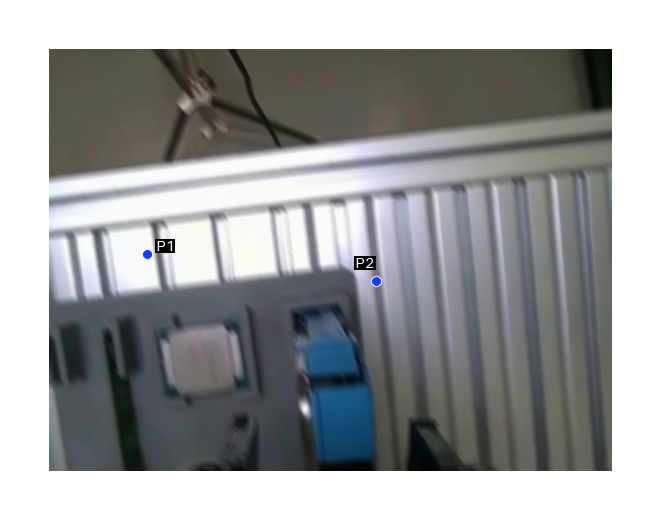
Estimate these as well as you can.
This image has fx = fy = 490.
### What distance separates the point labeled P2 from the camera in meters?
Depth: 0.321 meters.

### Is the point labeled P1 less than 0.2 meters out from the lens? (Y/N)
N

